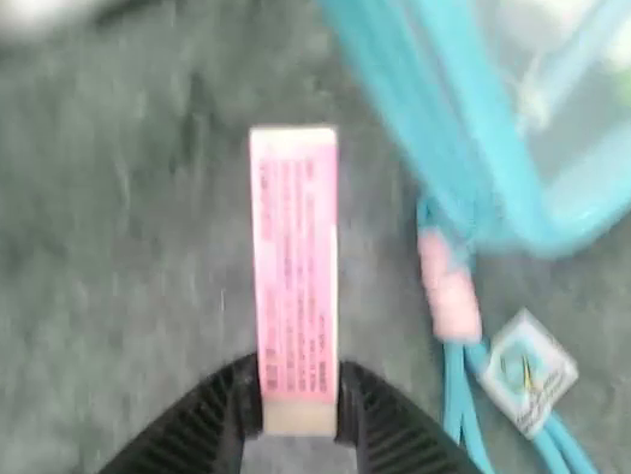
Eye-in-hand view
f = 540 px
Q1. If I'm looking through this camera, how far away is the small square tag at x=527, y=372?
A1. 185 millimeters

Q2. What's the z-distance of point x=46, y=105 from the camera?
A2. 166 millimeters

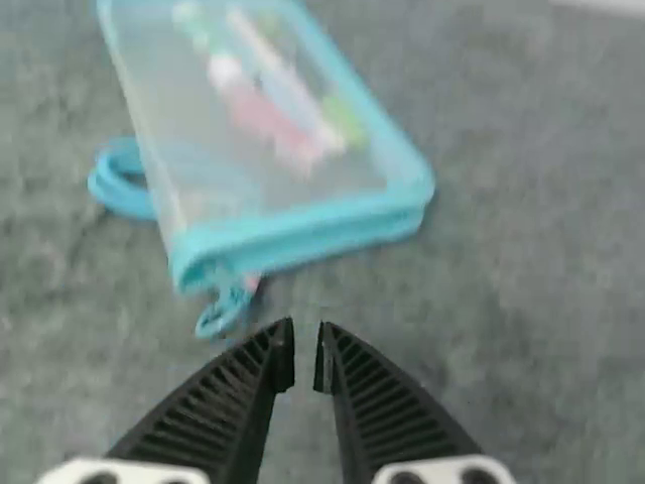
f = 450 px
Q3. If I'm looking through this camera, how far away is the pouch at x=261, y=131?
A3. 235 millimeters

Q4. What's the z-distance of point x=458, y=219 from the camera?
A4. 220 millimeters

